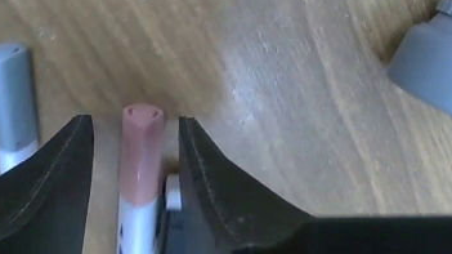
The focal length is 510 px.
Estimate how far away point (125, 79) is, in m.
0.15
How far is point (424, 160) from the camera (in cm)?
16.6
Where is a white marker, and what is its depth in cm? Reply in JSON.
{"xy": [143, 121], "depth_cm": 14.8}
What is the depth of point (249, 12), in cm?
14.6
